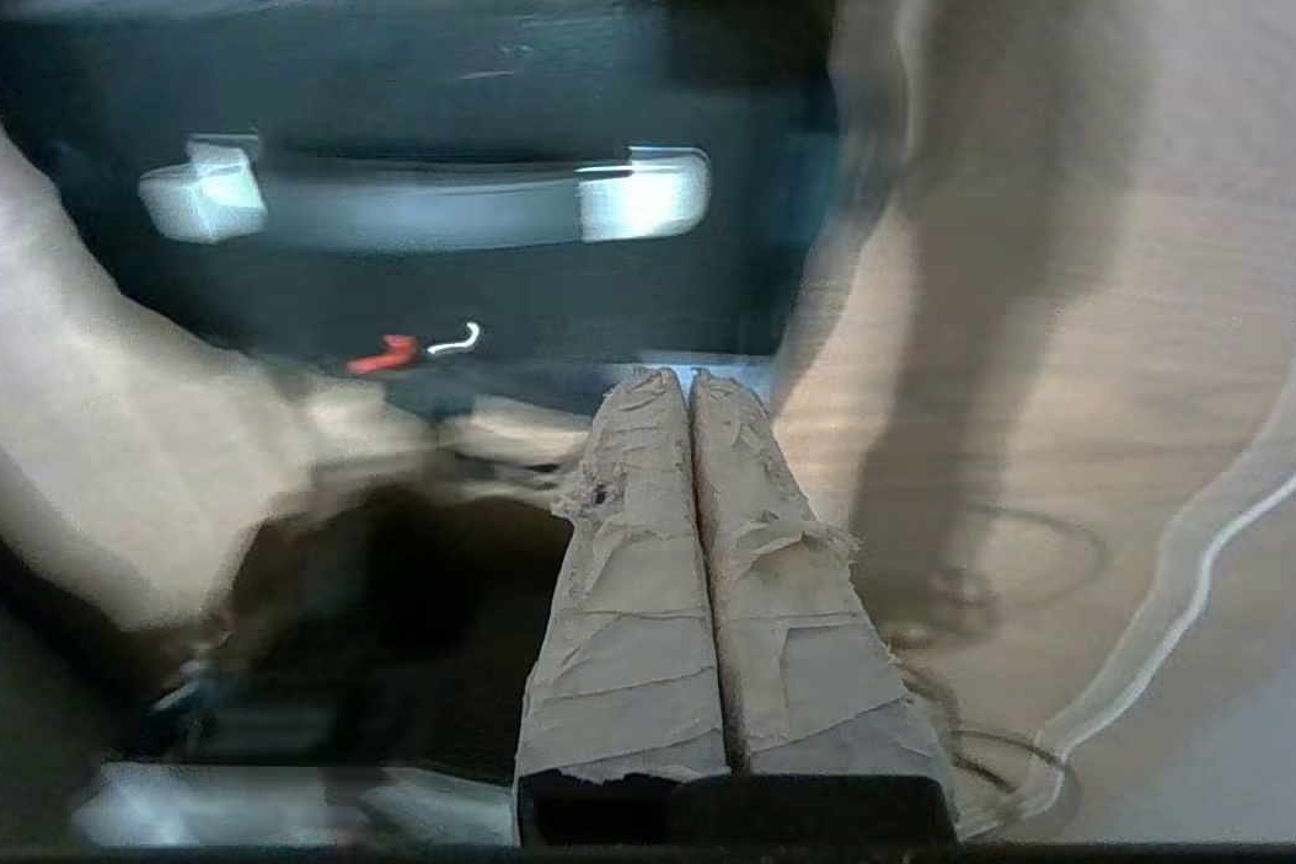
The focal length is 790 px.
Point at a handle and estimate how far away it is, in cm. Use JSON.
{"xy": [309, 204], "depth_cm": 30.3}
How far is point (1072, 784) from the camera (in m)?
0.962
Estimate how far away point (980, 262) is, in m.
0.467
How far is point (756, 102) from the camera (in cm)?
26.6
